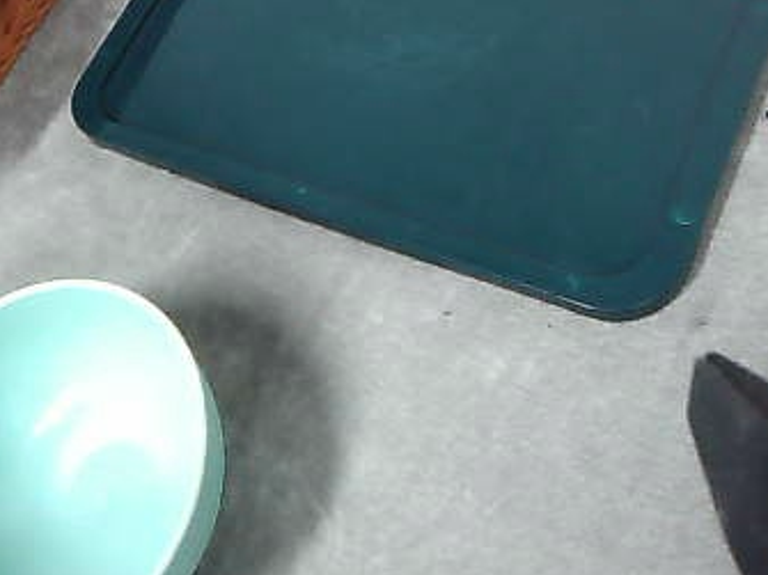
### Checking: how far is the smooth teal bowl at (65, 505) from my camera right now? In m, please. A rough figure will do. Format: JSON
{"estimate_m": 0.36}

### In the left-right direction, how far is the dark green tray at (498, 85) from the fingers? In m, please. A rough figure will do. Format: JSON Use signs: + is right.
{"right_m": 0.07}

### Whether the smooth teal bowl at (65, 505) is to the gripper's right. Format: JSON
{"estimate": false}

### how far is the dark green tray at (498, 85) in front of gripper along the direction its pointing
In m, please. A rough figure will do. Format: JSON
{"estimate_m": 0.27}

